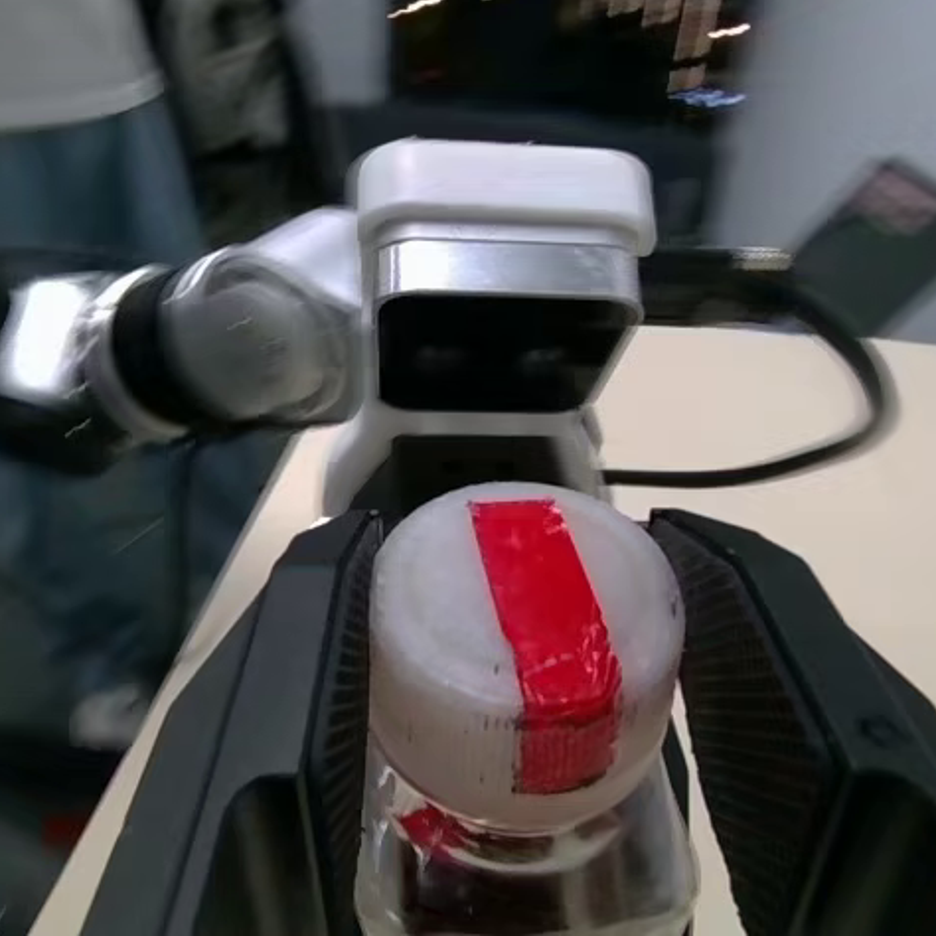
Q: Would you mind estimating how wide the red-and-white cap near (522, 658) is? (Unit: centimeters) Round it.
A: I'd say 3 cm.
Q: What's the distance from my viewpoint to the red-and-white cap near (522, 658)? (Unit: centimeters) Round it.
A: Maybe 8 cm.
